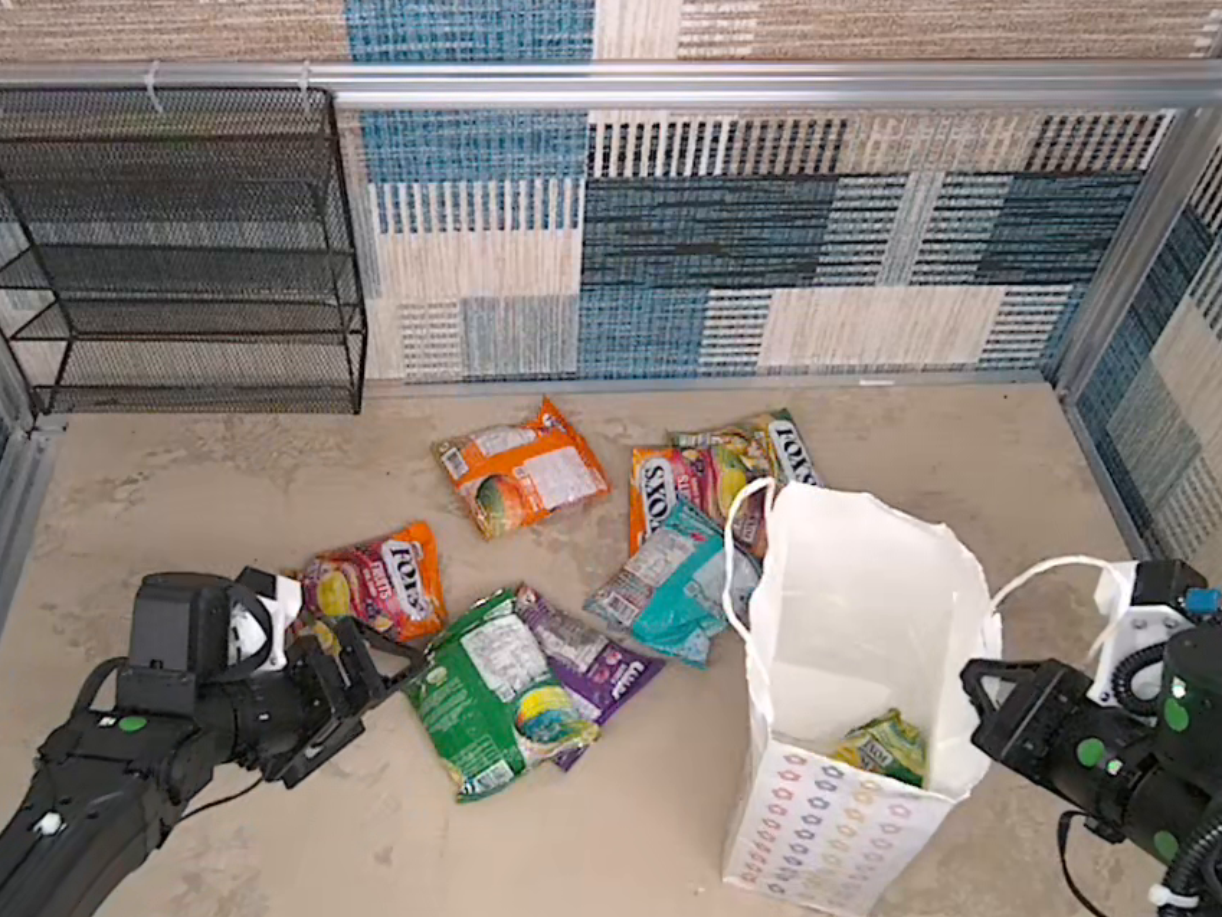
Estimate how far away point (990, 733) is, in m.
0.615
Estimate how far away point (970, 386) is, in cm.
128.1
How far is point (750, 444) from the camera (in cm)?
112.4
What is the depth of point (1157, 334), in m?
1.129
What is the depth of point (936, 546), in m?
0.774
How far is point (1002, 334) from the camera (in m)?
1.257
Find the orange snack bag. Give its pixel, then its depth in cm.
(517, 475), 111.7 cm
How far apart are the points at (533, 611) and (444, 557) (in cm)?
12.7
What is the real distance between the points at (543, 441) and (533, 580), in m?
0.170
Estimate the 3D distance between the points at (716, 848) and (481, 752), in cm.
20.4
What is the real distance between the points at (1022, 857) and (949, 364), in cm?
60.2
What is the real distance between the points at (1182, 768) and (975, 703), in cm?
16.7
